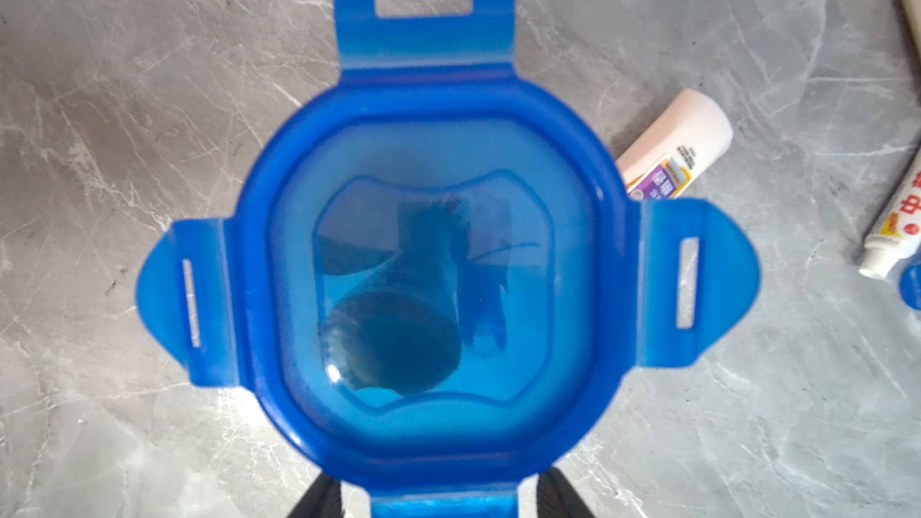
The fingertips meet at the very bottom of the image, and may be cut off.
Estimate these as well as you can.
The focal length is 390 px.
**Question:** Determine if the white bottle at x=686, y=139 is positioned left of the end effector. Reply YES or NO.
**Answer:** NO.

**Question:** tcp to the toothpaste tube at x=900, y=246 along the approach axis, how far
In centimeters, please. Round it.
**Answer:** The toothpaste tube at x=900, y=246 is 14 cm ahead.

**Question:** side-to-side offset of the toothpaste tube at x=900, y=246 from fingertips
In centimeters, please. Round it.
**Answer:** I'd say 26 cm right.

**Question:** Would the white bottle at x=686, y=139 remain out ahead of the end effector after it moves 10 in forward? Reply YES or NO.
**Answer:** NO.

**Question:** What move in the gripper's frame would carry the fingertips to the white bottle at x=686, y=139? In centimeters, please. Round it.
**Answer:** You'd move 12 cm right, 5 cm up and 14 cm forward.

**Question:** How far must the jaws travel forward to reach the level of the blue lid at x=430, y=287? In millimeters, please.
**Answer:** Around 7 mm to go.

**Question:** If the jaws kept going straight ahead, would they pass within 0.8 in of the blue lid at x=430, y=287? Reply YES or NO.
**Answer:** NO.

